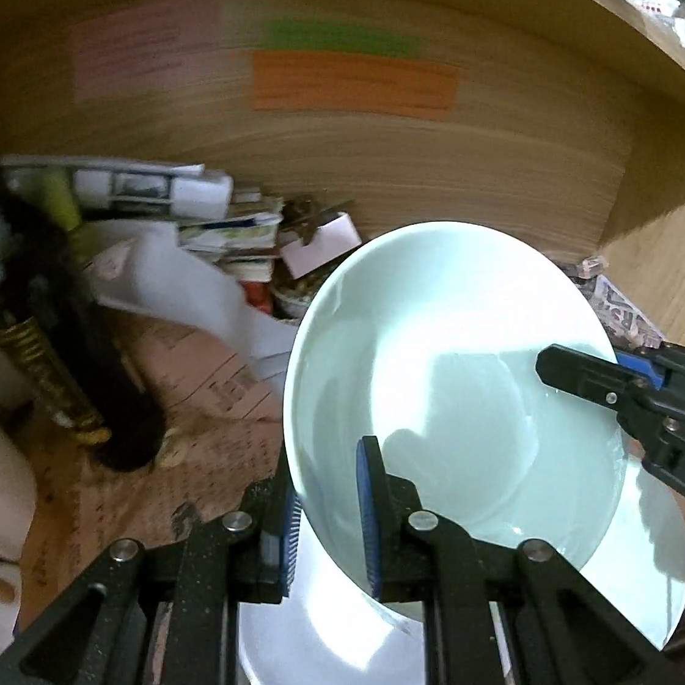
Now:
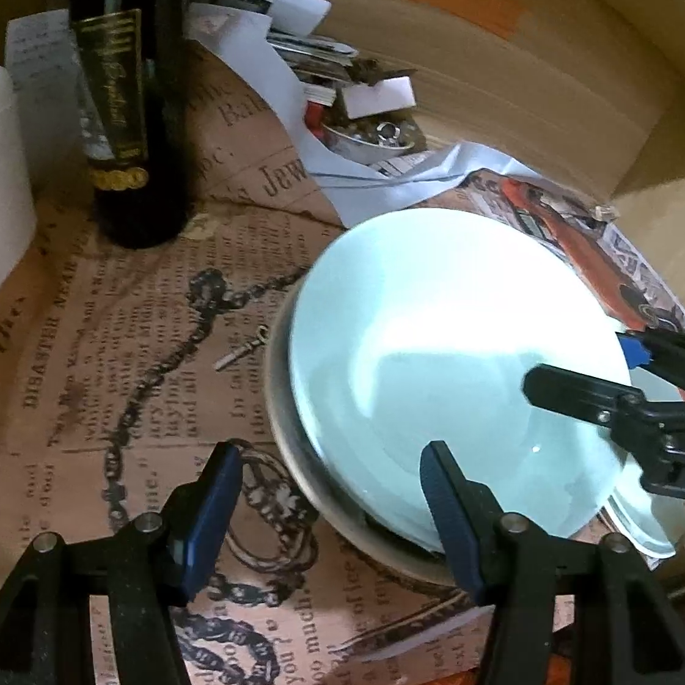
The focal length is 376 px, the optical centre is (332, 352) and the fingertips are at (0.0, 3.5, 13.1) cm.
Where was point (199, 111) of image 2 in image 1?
[139, 340]
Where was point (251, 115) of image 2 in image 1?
[187, 335]
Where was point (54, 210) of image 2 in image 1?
[45, 455]
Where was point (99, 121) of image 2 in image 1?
[50, 404]
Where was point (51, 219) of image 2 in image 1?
[45, 464]
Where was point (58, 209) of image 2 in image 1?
[48, 452]
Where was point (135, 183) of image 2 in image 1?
[103, 438]
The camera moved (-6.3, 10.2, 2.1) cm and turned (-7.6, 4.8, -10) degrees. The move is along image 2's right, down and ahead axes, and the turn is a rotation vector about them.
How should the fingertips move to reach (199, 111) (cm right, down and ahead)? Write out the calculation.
Same point in image 1: (139, 340)
Lens distortion: too large to triangulate
Depth by eye ≈ 21.2 cm
Right of the camera ≈ -9.3 cm
Down from the camera ≈ -16.9 cm
From the fingertips = (right, down, depth) - fingertips = (-9.3, -16.9, 21.2) - (0.0, 3.5, 13.1) = (-9.3, -20.4, 8.1) cm
Would closing now pinch that exact spot? no
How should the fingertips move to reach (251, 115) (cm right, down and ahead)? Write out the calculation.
Same point in image 1: (187, 335)
Lens distortion: too large to triangulate
Depth by eye ≈ 22.3 cm
Right of the camera ≈ -5.7 cm
Down from the camera ≈ -16.8 cm
From the fingertips = (right, down, depth) - fingertips = (-5.7, -16.8, 22.3) - (0.0, 3.5, 13.1) = (-5.7, -20.3, 9.2) cm
Would closing now pinch that exact spot? no
